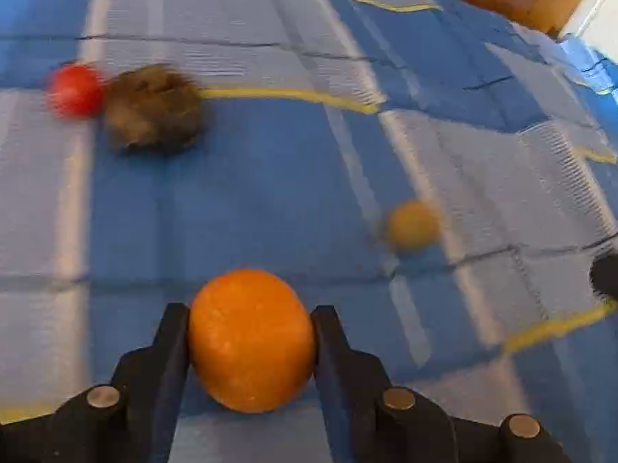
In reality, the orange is 3.2 centimeters wide.
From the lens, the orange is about 10.1 centimeters away.
